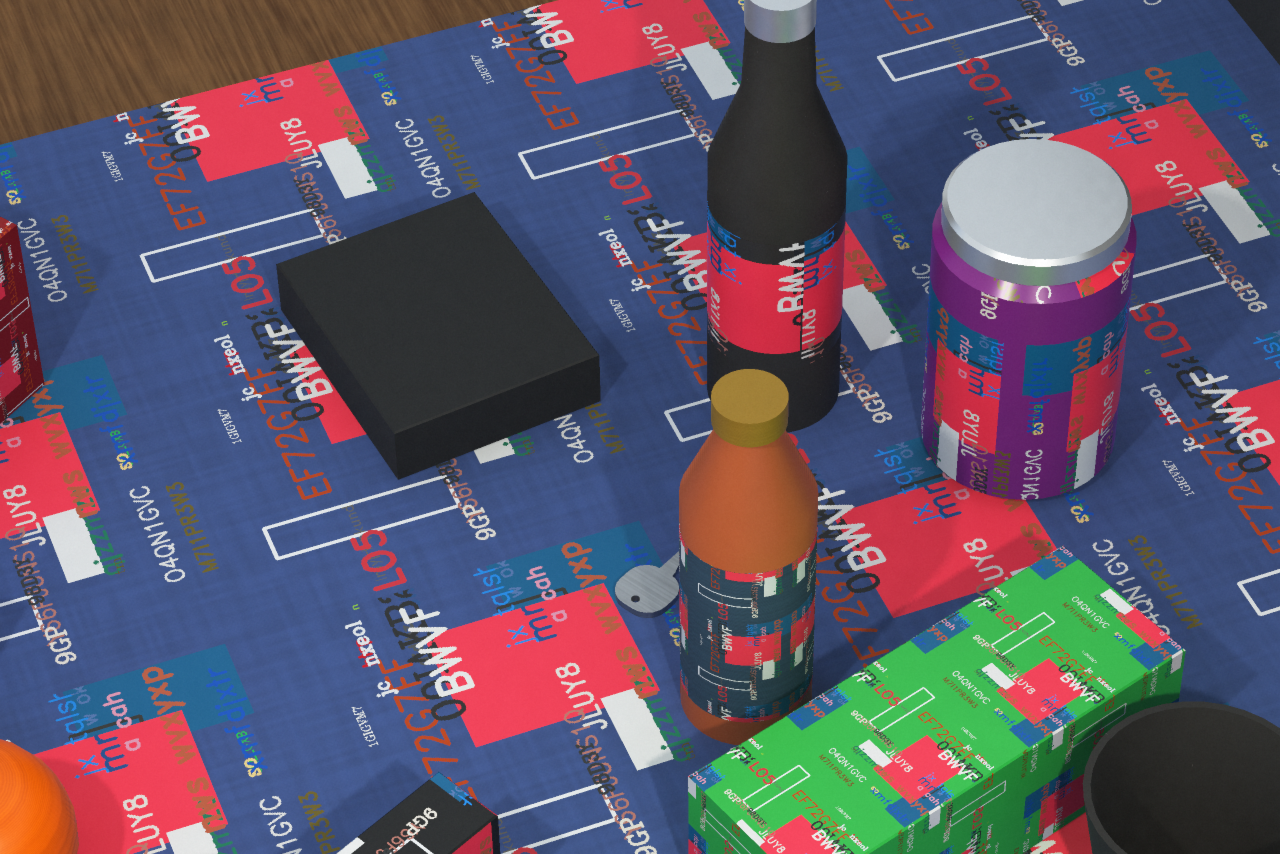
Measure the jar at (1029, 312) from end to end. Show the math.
Physical span ≈ 15.9 cm
Edges: (1019, 498), (1040, 139)
Span in pixels = sqrt((1040 - 1019)^2 + (498 - 139)^2) = 360 px
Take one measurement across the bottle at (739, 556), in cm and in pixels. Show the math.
Physical span ≈ 5.5 cm
Edges: (679, 556), (816, 556)
Span in pixels = 816 - 679 = 137 px
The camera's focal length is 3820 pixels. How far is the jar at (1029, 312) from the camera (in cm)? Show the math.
Depth = focal length * physical span / span in pixels = 3820 * 15.9 / 360 = 168.7 cm
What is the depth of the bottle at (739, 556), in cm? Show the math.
Depth = focal length * physical span / span in pixels = 3820 * 5.5 / 137 = 153.4 cm
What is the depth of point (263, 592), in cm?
164.5
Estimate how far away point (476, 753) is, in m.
1.58
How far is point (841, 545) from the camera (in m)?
1.66
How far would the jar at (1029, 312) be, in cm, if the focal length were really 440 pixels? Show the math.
Depth = focal length * physical span / span in pixels = 440 * 15.9 / 360 = 19.4 cm
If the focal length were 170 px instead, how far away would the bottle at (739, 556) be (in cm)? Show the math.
Depth = focal length * physical span / span in pixels = 170 * 5.5 / 137 = 6.8 cm
